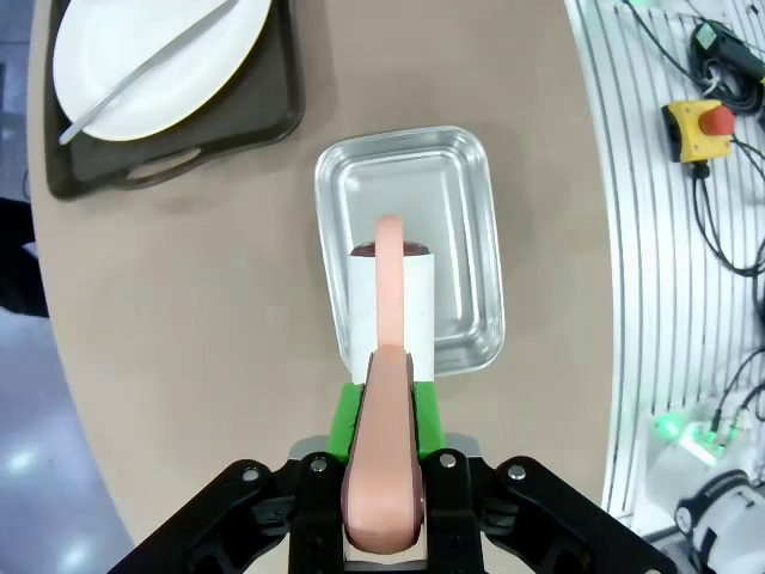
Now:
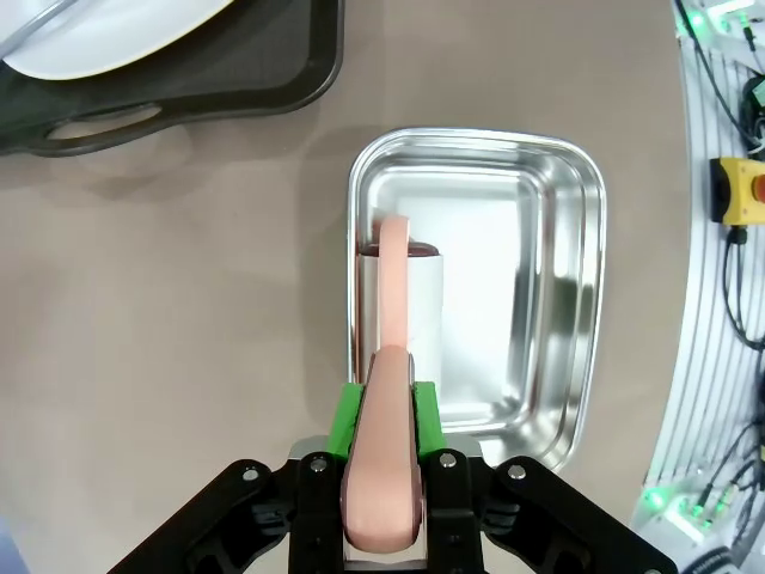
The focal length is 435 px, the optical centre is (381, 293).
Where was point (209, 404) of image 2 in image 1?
[254, 342]
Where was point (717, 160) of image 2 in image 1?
[667, 107]
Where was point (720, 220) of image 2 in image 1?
[678, 160]
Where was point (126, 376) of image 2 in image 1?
[196, 330]
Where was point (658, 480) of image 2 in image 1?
[667, 408]
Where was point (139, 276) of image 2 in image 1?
[200, 261]
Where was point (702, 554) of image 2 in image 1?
[714, 476]
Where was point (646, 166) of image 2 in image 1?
[549, 127]
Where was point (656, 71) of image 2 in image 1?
[551, 50]
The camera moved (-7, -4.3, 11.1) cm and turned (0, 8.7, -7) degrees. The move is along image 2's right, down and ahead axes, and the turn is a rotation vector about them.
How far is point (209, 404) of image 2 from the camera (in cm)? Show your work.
Match in image 1: (254, 342)
Lens distortion: too large to triangulate
Depth ≈ 25.2 cm
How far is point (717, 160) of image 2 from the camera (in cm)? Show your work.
Match in image 1: (667, 107)
Lens distortion: too large to triangulate
Depth ≈ 38.9 cm
